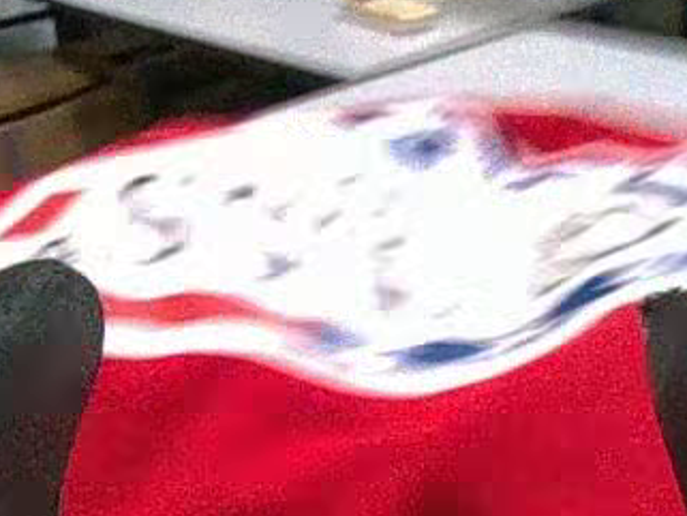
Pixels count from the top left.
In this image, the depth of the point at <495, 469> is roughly 15.0cm.
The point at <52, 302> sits 8.7cm from the camera.
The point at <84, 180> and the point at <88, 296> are 13.0cm apart.
